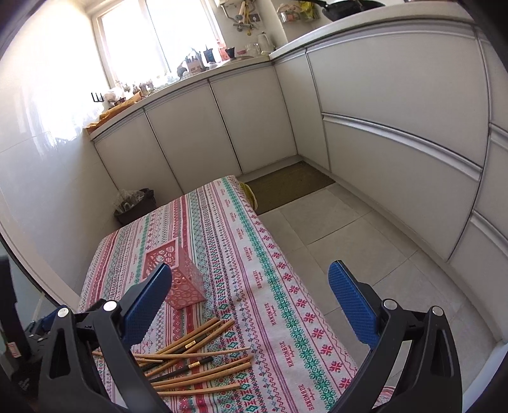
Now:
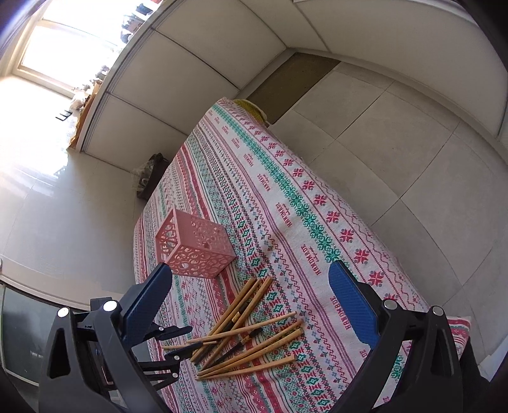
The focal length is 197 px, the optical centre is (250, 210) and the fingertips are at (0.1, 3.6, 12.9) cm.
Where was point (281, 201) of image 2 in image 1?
[258, 270]
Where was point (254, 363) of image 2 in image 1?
[196, 387]
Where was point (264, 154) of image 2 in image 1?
[254, 234]
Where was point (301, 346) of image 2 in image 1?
[247, 377]
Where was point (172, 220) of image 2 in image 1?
[169, 248]
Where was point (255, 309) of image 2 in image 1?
[211, 341]
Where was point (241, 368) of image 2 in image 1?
[179, 390]
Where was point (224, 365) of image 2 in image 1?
[161, 384]
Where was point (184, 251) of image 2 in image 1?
[174, 274]
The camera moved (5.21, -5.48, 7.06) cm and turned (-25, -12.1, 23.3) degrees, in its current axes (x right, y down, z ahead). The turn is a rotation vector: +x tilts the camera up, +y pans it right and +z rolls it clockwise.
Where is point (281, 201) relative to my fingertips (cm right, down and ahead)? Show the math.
In image 1: (258, 270)
Lens distortion: too large to triangulate
Depth by eye ≈ 25.9 cm
Right of the camera = (x - centre x) * depth / focal length = (281 - 250) * 25.9 / 197 = 4.1 cm
Down from the camera = (y - centre y) * depth / focal length = (201 - 210) * 25.9 / 197 = -1.2 cm
From the fingertips = (right, down, depth) - fingertips = (4.1, -1.2, 25.9) - (0.1, 3.6, 12.9) = (4.0, -4.8, 13.0) cm
Between the fingers? no
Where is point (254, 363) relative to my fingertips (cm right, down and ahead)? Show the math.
In image 1: (196, 387)
Lens distortion: too large to triangulate
Depth by eye ≈ 20.4 cm
Right of the camera ≈ 0.6 cm
Down from the camera ≈ 20.6 cm
From the fingertips = (right, down, depth) - fingertips = (0.6, 20.6, 20.4) - (0.1, 3.6, 12.9) = (0.5, 17.0, 7.5) cm
Between the fingers? no
